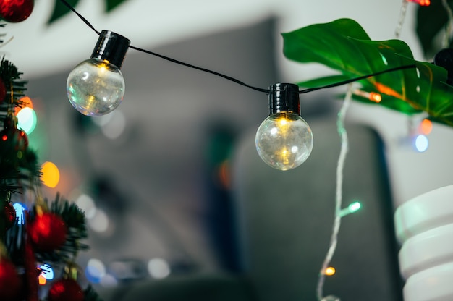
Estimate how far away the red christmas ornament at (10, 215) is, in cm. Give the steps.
Endpoints: (6, 201), (8, 228)
Actual size ≈ 2.7 cm
Apparent size = √((8 − 6)² + (228 − 201)²) = 27 px
Focal length ≈ 520 px
Depth = focal length × actual size / apparent size = 520 × 2.7 / 27 = 52.0 cm
